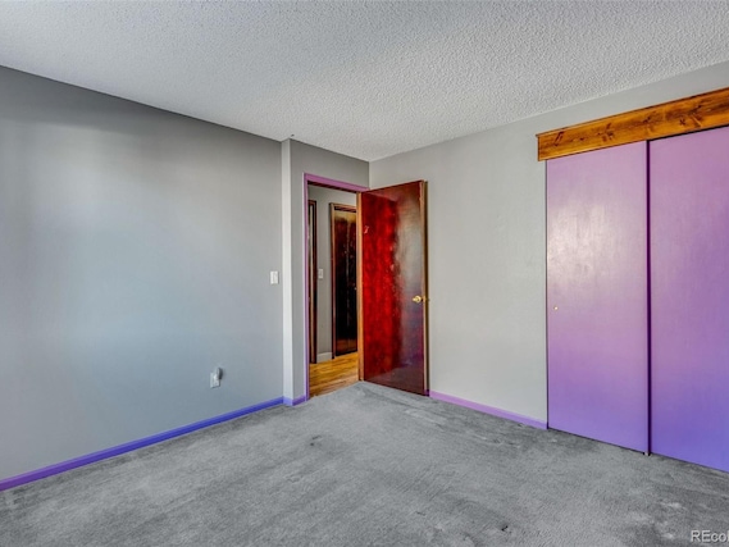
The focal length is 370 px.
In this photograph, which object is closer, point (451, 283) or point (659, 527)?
point (659, 527)

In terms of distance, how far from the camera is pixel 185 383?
296 centimetres

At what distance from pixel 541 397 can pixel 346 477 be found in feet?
5.61

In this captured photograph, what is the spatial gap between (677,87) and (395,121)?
1.90 meters

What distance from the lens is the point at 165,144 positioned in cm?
286

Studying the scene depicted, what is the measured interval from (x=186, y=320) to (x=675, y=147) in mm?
3679

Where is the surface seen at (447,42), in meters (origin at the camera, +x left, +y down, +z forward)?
(-0.45, -1.26, 2.03)

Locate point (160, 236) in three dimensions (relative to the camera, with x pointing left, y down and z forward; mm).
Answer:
(1553, -283, 2835)

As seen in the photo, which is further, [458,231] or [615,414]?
[458,231]

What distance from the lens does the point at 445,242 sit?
3.63 m

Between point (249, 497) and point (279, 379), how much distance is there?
156 cm

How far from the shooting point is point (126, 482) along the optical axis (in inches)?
88.6

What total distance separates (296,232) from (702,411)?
10.9ft

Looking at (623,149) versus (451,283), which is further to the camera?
(451,283)

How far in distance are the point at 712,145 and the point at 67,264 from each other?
4125mm

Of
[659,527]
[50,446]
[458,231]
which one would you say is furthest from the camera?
[458,231]

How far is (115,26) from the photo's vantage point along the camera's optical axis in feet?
6.09

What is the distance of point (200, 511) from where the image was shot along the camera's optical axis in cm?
197

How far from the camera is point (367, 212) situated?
4.29 meters

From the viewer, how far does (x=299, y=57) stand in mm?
2154

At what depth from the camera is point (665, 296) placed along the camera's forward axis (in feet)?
8.09

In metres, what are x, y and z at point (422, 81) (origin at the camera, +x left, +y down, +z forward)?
(-0.38, -1.26, 2.45)

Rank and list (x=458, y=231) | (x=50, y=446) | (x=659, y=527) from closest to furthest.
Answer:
(x=659, y=527), (x=50, y=446), (x=458, y=231)
